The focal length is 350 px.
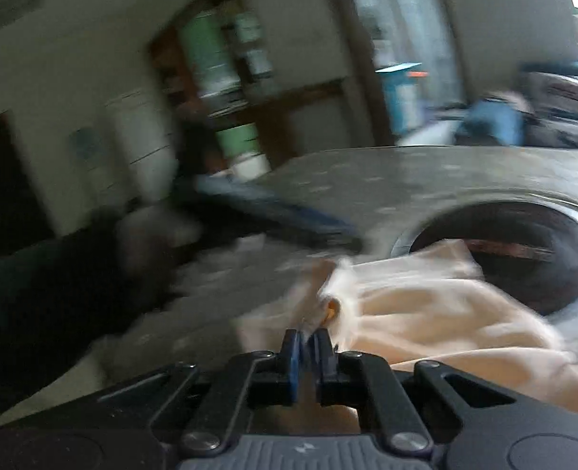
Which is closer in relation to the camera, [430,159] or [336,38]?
[430,159]

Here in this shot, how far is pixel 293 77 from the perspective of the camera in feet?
9.29

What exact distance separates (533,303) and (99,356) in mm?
479

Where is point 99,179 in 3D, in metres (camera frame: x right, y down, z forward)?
(-2.488, -0.747, 4.141)

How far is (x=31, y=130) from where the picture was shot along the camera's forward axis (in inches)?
135.63

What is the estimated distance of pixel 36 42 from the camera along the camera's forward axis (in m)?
3.16

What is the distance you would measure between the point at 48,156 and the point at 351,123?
3.68 meters

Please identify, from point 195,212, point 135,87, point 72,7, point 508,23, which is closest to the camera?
point 195,212

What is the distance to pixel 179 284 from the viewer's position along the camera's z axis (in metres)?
0.31

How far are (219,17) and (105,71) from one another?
75.86 inches

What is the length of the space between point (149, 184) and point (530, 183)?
427.4cm

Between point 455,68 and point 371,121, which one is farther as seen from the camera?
point 371,121

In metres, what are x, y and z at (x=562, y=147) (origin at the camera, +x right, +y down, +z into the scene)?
(1.224, -0.417, 1.205)

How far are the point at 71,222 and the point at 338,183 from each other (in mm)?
4481

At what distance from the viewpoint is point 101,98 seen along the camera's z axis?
3954mm

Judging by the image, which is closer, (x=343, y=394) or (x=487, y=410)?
(x=487, y=410)

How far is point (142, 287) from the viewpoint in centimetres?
30.3

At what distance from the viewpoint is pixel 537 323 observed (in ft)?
0.66

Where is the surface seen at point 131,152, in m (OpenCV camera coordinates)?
(-1.914, -1.010, 3.911)

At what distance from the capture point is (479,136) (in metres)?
1.20

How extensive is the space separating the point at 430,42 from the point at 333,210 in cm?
445.0

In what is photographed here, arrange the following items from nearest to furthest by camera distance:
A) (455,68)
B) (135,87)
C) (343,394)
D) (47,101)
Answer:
(343,394), (455,68), (47,101), (135,87)

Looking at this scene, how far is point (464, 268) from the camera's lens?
0.31 meters
